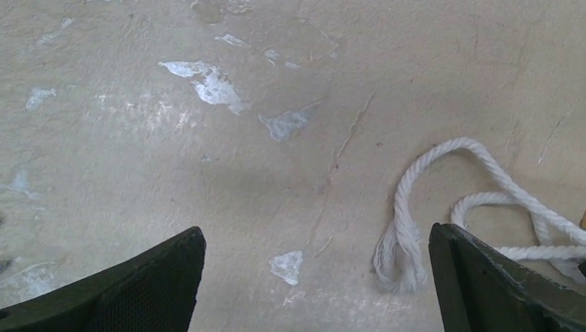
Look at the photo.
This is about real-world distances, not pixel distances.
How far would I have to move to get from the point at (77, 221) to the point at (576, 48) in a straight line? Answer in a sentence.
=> The distance separating the point at (77, 221) and the point at (576, 48) is roughly 26.7 centimeters.
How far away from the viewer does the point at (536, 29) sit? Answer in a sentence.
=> From the lens, the point at (536, 29) is about 21.4 centimeters away.
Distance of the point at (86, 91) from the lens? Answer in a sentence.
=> The camera is separated from the point at (86, 91) by 20.0 centimeters.
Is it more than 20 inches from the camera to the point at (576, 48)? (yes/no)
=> no
